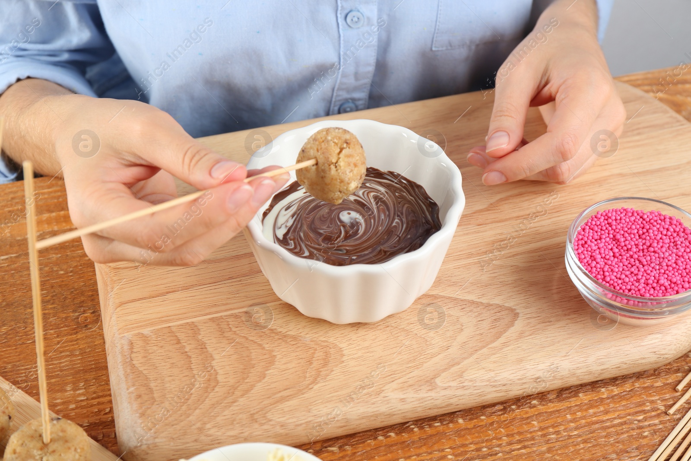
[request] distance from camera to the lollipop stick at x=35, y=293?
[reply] 27.6 cm
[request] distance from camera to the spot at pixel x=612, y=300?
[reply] 36.0 cm
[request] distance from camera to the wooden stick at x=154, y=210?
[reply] 28.8 cm
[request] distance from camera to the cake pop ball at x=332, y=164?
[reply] 33.6 cm
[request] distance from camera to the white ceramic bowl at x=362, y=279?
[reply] 33.6 cm
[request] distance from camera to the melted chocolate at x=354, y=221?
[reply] 39.2 cm
